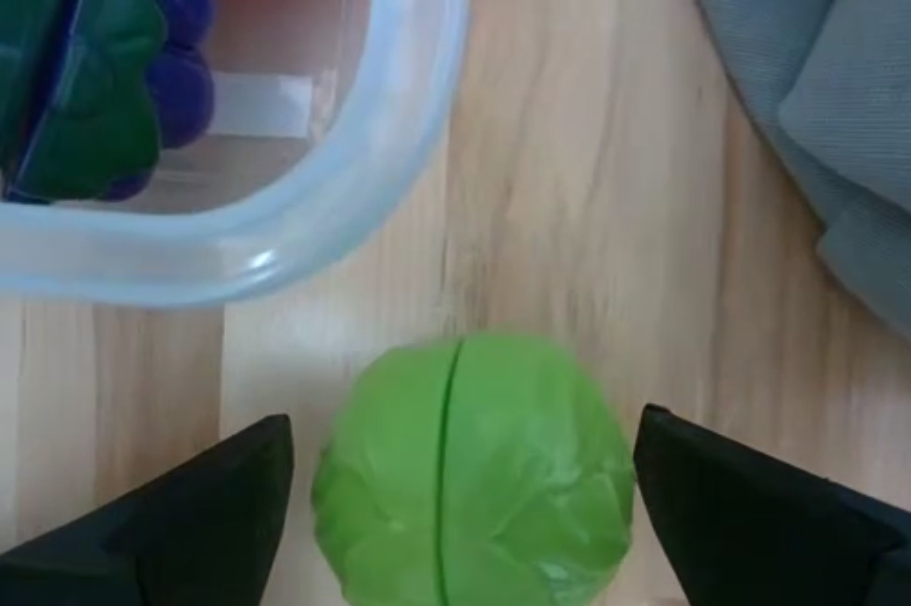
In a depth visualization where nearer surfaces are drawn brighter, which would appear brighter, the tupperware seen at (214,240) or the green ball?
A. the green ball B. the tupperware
B.
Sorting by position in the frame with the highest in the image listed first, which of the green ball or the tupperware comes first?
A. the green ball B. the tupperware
B.
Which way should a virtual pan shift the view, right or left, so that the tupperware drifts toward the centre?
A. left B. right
A.
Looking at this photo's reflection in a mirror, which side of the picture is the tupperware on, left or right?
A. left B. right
B.
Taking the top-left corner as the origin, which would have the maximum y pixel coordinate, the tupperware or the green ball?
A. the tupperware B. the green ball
B.
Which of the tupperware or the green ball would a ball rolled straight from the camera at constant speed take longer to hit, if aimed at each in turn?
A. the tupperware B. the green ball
B.
